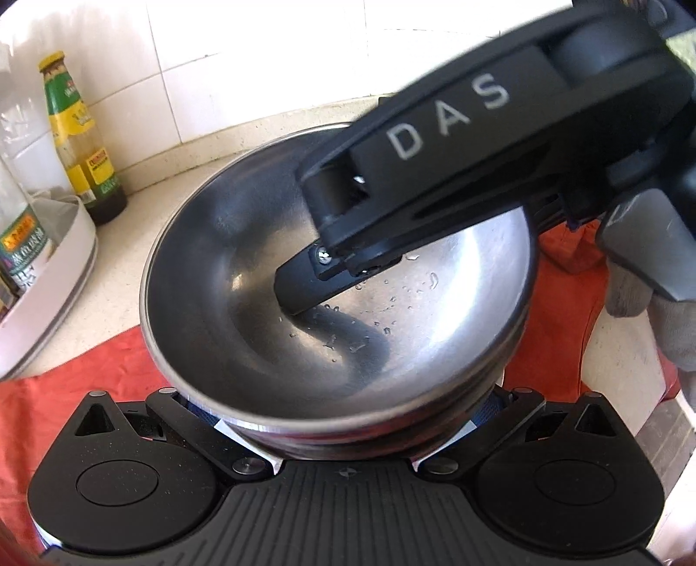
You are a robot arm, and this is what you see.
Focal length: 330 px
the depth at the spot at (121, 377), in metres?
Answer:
0.188 metres
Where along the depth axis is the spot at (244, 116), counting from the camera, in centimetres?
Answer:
55.0 centimetres
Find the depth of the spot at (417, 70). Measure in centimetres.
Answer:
62.8 centimetres
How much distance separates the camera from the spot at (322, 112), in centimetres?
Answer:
58.9 centimetres
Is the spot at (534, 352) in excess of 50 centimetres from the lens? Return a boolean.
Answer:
false
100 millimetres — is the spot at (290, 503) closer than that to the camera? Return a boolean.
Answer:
true
